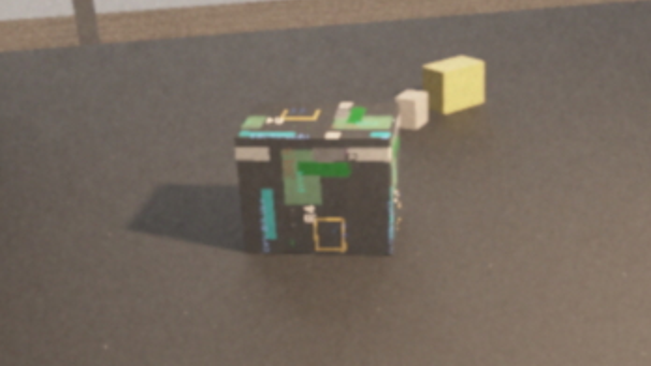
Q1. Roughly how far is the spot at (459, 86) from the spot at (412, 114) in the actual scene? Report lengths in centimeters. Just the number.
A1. 7.6

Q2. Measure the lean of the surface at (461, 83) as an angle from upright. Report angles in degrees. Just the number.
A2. 0

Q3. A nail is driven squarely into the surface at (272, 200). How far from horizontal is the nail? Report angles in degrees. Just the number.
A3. 0

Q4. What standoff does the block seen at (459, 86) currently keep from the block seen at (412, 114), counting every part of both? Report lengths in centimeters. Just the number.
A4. 2.8

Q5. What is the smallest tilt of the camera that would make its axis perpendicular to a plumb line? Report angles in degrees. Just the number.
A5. 22

